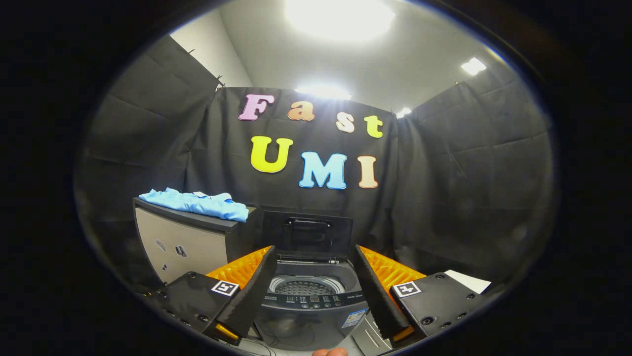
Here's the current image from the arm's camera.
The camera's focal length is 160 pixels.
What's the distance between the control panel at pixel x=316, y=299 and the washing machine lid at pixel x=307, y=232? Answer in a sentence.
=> Measured in 3D, the distance from the control panel at pixel x=316, y=299 to the washing machine lid at pixel x=307, y=232 is 292 mm.
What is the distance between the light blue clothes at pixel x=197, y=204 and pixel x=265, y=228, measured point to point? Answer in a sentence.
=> A string stretched from the light blue clothes at pixel x=197, y=204 to pixel x=265, y=228 would measure 289 mm.
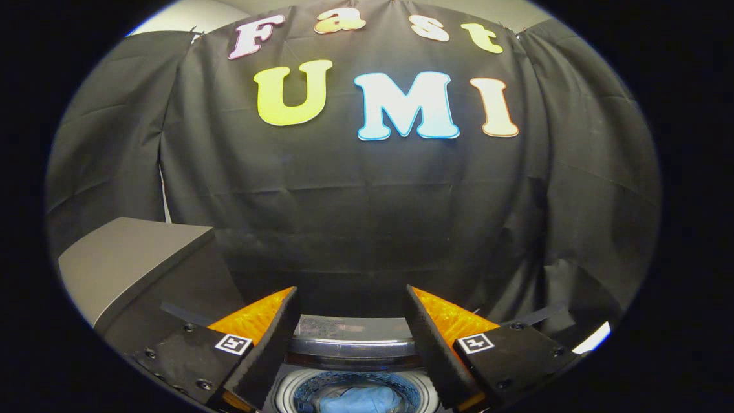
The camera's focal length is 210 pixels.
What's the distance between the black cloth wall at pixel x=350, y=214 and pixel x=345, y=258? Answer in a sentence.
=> Measured in 3D, the distance from the black cloth wall at pixel x=350, y=214 to pixel x=345, y=258 is 205 mm.
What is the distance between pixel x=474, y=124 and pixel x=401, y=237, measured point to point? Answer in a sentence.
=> A string stretched from pixel x=474, y=124 to pixel x=401, y=237 would measure 548 mm.
